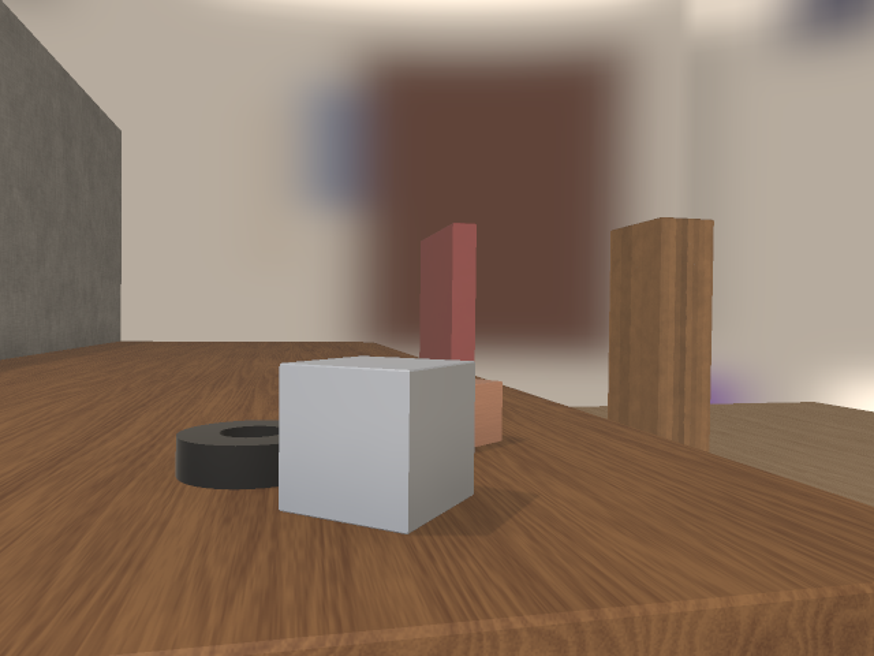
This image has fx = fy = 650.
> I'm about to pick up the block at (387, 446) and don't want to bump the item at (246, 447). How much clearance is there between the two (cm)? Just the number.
1.9
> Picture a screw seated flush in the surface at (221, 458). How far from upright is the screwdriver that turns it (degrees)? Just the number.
90
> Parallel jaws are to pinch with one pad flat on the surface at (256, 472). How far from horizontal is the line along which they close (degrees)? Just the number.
0
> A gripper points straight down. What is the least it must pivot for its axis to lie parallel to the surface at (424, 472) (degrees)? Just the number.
0
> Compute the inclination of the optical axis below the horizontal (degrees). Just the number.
1
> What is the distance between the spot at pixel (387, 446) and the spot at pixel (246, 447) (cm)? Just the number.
8.4
